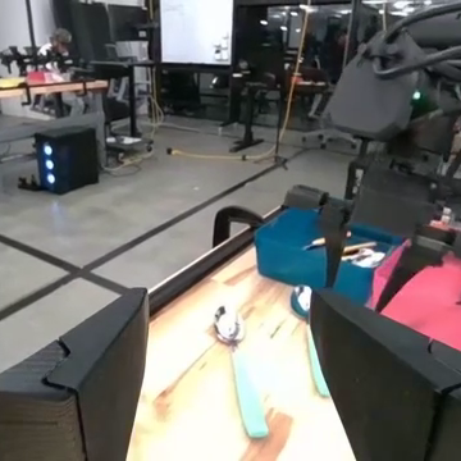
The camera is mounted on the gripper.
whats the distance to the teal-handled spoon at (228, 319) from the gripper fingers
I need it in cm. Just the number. 41.4
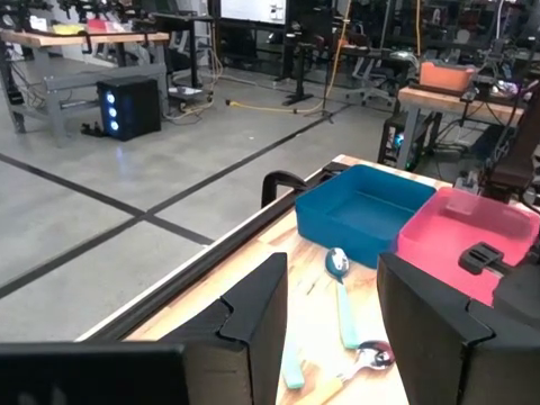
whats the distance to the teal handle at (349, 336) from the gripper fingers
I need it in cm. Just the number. 37.9
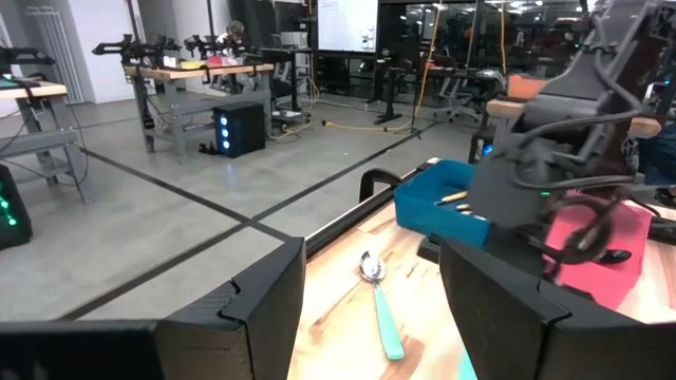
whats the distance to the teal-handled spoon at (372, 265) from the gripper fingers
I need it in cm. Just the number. 41.2
